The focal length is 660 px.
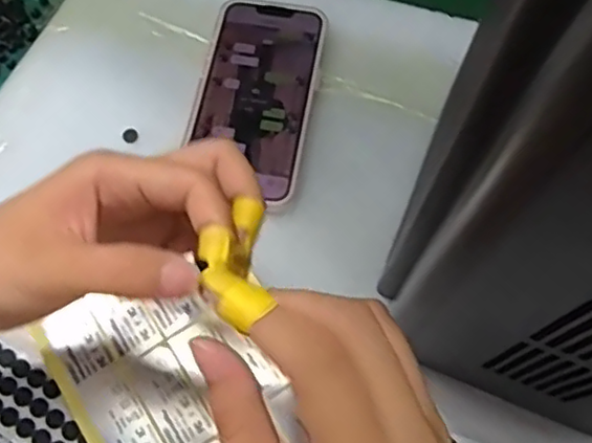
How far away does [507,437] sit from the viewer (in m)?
0.362

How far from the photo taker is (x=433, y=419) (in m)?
0.220

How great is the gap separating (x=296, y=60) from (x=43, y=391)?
0.253 metres

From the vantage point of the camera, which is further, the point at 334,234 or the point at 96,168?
the point at 334,234

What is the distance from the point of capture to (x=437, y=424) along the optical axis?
0.221 metres

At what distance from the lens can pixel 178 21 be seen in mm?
456

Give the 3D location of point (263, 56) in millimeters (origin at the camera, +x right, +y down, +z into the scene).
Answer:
(-23, -112, 436)

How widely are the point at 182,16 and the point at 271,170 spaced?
5.52 inches

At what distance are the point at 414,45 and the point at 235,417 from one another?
0.322 metres

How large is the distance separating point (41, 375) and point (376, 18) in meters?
0.318

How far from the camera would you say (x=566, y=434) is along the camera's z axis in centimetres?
36.3

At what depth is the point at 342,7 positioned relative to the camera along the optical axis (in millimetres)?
466

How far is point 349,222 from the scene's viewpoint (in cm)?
42.8

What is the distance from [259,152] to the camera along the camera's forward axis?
412mm

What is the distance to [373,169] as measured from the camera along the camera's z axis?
1.415 ft

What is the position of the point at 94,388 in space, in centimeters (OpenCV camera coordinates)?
(-10.7, 8.7, 34.9)

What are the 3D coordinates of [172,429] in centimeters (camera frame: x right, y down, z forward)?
(-6.5, 10.6, 34.7)

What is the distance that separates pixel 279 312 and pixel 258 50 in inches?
10.92

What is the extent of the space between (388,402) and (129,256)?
0.315 feet
